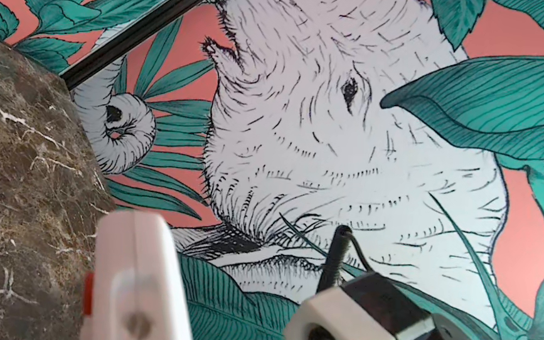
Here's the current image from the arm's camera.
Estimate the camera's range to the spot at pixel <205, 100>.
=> 34.1 inches
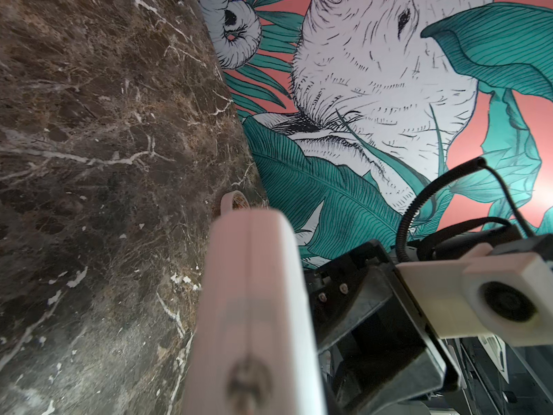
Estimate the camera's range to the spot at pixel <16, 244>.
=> 6.7 inches
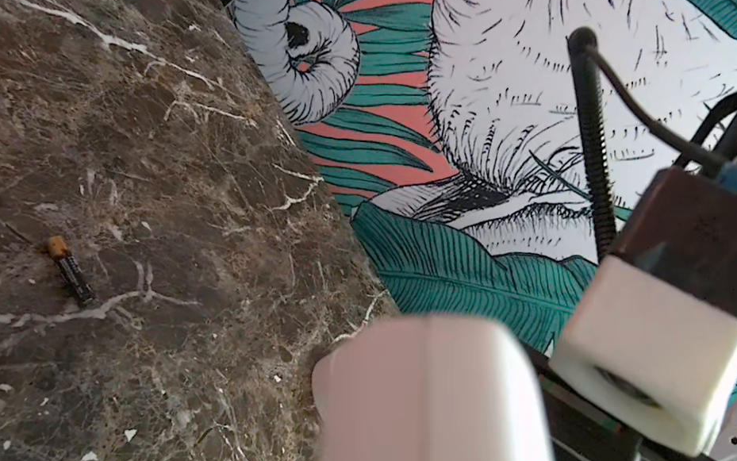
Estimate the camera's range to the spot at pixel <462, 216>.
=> 31.6 inches
